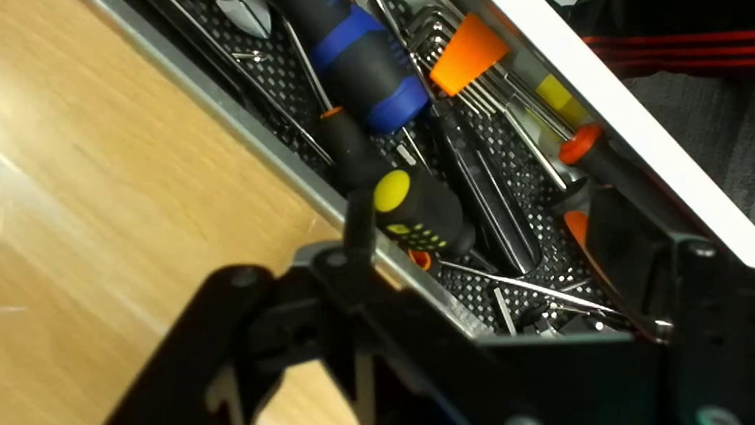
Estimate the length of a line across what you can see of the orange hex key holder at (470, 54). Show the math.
True size ≈ 3.1 cm
Edges: (448, 41), (481, 74)
Apparent size = √((481 − 448)² + (74 − 41)²) = 47 px
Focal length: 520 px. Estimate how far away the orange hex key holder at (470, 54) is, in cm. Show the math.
Distance from the camera = focal length × true size / apparent size = 520 × 3.1 / 47 = 34.3 cm
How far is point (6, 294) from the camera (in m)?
0.194
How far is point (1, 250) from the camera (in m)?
0.193
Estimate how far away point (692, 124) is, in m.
1.336
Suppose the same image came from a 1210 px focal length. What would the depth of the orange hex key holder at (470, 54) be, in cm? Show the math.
Distance from the camera = focal length × true size / apparent size = 1210 × 3.1 / 47 = 79.8 cm
